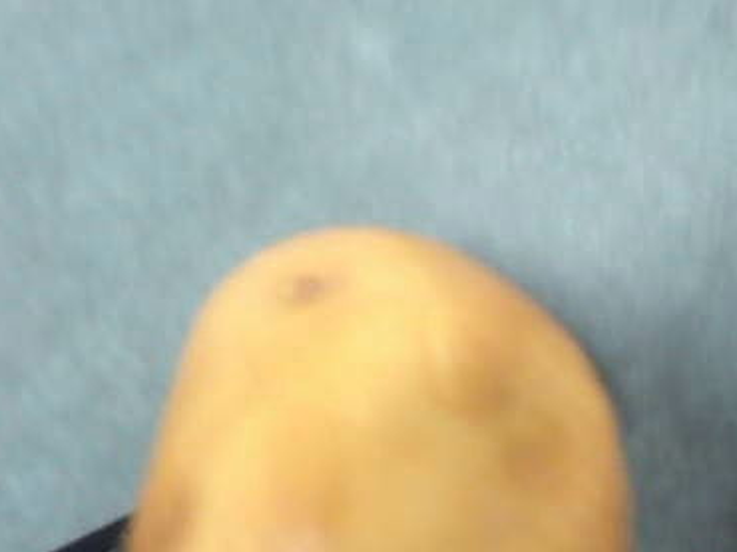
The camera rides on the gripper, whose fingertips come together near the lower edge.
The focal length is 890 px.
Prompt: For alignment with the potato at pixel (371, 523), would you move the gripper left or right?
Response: Left.

